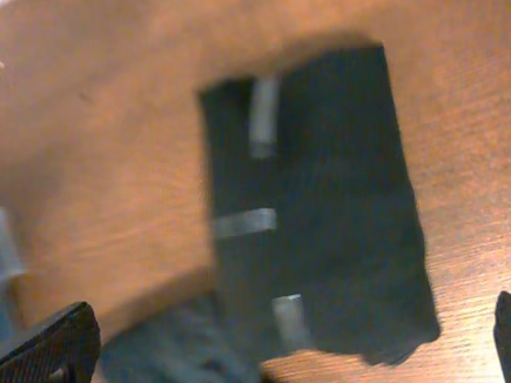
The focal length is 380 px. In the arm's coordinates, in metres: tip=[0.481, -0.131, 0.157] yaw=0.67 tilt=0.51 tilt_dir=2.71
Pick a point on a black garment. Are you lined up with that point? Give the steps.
Black garment: at (341, 255)
Going straight down, the gripper lands at: (331, 253)
Gap right in the picture ≈ 0.006 m
Gap up in the picture ≈ -0.001 m
Picture right, in the arm's axes = (cos(yaw), sin(yaw)) = (cos(0.67), sin(0.67)) = (0.784, 0.621)
Picture up, in the arm's axes = (-sin(yaw), cos(yaw)) = (-0.621, 0.784)
Move = gap right * picture right + gap up * picture up = 0.006 * (0.784, 0.621) + (-0.001) * (-0.621, 0.784) = (0.005, 0.003) m
Goal = tip + move = (0.481, -0.131) + (0.005, 0.003) = (0.486, -0.128) m
Distance to move = sqrt(0.005^2 + 0.003^2) = 0.006 m
Lined up (within 0.02 m)? 0.006 < 0.02, so yes
